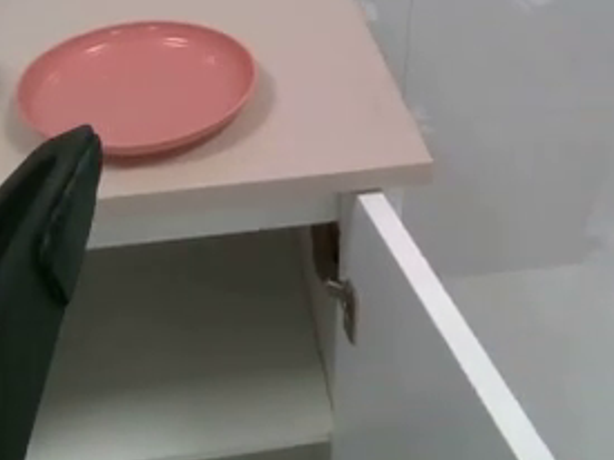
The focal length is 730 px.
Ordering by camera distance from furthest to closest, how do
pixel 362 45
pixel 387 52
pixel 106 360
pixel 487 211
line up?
1. pixel 487 211
2. pixel 387 52
3. pixel 106 360
4. pixel 362 45

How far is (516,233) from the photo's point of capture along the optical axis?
141.4 centimetres

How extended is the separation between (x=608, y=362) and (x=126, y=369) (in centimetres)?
84.5

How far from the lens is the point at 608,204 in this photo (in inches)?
58.85

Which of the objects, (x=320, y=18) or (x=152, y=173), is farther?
(x=320, y=18)

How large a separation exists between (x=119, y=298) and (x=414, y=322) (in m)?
0.496

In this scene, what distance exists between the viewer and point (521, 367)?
1.243 metres

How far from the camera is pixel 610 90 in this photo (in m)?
1.233

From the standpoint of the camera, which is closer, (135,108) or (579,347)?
(135,108)

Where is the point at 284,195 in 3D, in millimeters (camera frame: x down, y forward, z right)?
(-22, 467, -15)

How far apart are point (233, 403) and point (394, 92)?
38.8 cm

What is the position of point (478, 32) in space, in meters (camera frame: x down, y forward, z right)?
(-0.311, 1.115, 0.270)

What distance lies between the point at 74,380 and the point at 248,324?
0.191 meters

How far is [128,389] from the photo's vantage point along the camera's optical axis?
2.535 ft

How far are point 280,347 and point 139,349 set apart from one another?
153 millimetres

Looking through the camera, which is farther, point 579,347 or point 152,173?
point 579,347

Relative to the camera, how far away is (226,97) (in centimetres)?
52.3

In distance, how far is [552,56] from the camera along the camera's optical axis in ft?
3.826

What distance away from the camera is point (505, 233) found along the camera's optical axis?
55.55 inches

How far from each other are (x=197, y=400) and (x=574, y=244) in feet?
3.099

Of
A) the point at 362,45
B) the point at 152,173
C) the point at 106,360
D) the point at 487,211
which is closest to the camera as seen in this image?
the point at 152,173

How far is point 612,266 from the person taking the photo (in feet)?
4.538

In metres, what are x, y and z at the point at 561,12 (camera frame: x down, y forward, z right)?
(-0.343, 1.108, 0.401)
